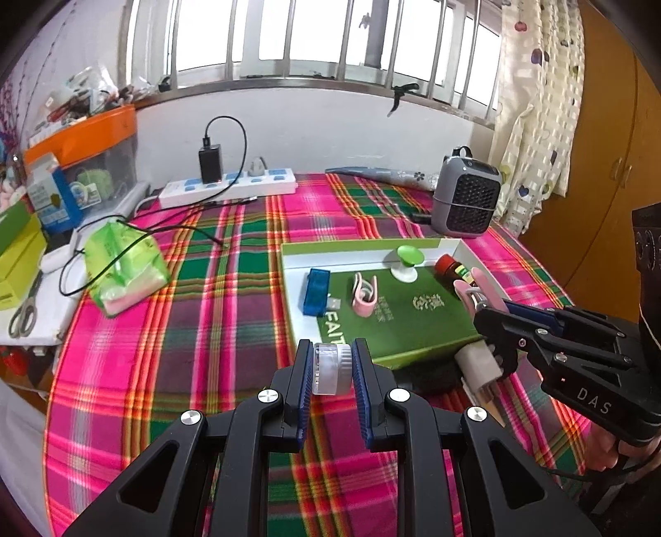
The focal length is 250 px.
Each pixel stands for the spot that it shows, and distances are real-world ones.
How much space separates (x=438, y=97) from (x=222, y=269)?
2.719ft

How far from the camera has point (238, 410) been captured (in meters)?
0.07

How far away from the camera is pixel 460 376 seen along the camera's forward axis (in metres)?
0.19

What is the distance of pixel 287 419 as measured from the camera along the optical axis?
0.07 m

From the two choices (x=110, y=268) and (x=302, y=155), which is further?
(x=302, y=155)

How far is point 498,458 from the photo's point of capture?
0.154 ft

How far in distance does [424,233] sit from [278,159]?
0.43 metres

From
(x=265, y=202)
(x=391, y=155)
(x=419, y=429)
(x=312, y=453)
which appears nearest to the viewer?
(x=419, y=429)

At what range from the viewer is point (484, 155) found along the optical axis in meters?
0.73

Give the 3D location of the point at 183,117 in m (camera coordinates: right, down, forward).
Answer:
(-0.353, -0.394, 0.446)

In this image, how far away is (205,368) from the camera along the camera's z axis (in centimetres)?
18.9

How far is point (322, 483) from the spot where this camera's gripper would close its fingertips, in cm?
10.4

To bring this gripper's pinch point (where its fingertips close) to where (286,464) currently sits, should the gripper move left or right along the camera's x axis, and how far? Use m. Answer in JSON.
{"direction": "left", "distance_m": 0.030}

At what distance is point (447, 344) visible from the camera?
7.43 inches

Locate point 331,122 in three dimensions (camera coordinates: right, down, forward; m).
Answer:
(0.004, -0.408, 0.564)

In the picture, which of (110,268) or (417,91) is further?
(417,91)

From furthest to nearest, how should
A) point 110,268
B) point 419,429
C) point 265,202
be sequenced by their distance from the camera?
point 265,202
point 110,268
point 419,429

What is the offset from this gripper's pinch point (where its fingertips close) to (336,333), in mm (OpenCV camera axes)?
(7, 13, 98)

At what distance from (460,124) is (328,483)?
0.92 m

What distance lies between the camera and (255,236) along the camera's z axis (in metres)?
0.32

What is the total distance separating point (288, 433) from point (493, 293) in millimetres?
148

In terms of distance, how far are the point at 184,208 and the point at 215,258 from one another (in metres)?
0.17

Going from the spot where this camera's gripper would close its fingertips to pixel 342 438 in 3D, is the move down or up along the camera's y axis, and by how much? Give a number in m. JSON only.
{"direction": "down", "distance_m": 0.080}

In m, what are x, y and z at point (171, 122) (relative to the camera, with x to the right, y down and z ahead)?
(-0.385, -0.385, 0.442)

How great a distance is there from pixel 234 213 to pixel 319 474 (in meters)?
0.36

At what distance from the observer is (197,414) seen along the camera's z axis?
6.5cm
